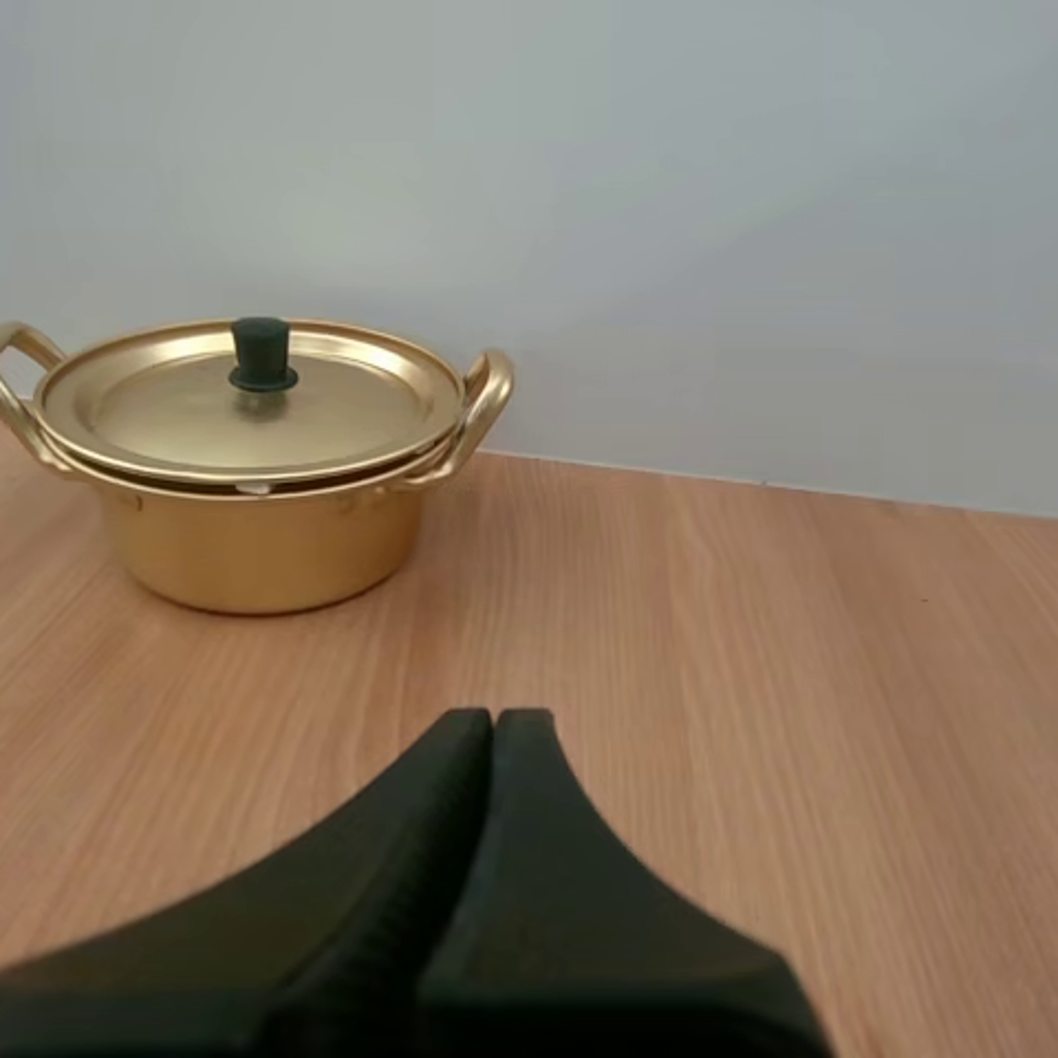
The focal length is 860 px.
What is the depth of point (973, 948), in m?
0.258
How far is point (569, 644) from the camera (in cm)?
36.0
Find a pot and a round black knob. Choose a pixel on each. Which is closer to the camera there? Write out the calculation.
Pot: at (258, 457), depth: about 31.7 cm
Round black knob: at (258, 336), depth: about 35.2 cm
Compare the depths: 31.7 < 35.2
Closer to the camera: pot
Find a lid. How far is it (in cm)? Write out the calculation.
Position in the image: (214, 402)
Edge pixels: (38, 405), (461, 395)
Size in pixels = sqrt((461 - 38)^2 + (405 - 395)^2) = 423 px
Physical size: about 16.8 cm
Distance from the camera = focal length * physical size / size in pixels = 860 * 16.8 / 423 = 34.2 cm
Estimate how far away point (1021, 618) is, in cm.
41.9
